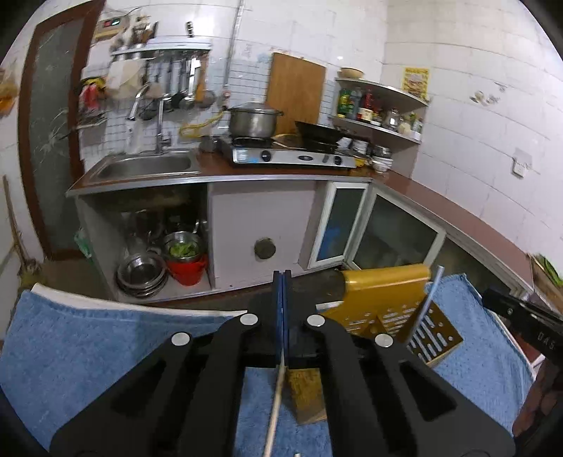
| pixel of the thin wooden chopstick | column 276, row 404 |
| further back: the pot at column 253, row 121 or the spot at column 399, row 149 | the spot at column 399, row 149 |
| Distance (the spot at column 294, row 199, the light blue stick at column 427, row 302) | 93.7 cm |
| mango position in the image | mango not found |
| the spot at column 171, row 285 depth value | 102.7 cm |
